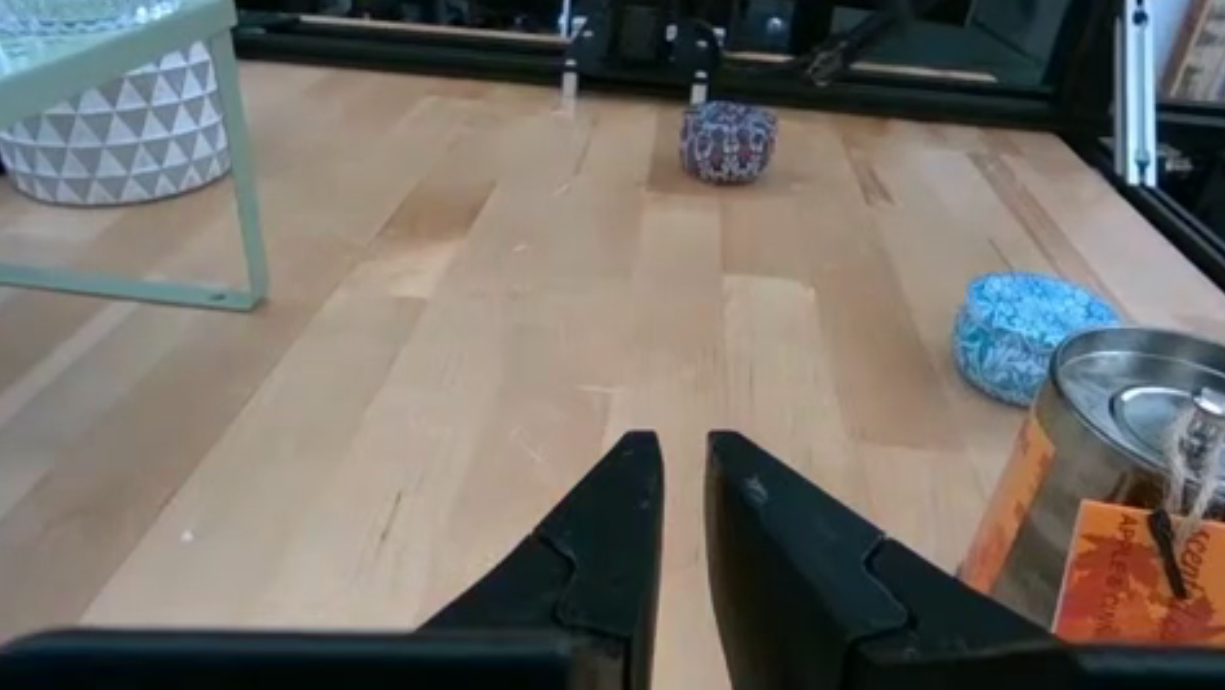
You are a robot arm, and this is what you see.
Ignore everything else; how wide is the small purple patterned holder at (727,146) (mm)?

56 mm

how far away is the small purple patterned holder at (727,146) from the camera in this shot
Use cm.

53 cm

